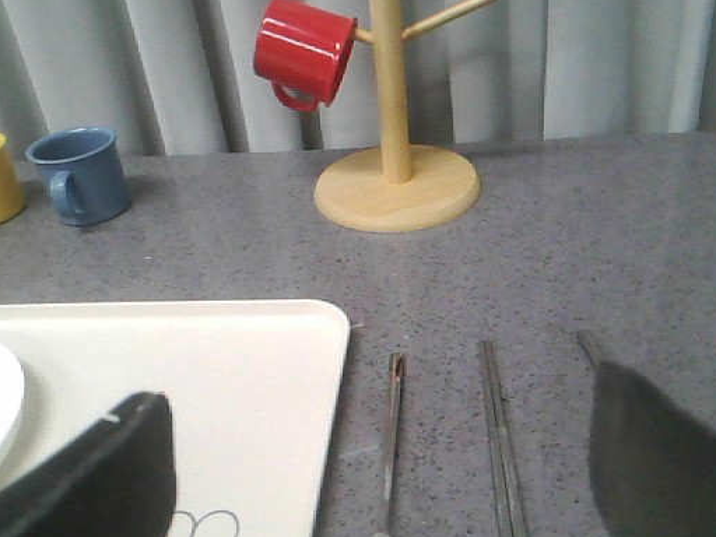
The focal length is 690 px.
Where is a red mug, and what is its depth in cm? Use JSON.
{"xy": [304, 41], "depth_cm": 52.6}
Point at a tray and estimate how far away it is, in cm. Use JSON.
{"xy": [248, 372], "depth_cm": 43.2}
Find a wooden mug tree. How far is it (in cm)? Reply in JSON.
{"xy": [400, 186], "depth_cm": 60.2}
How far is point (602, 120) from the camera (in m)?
0.679
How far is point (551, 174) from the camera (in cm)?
62.1
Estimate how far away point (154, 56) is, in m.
0.681
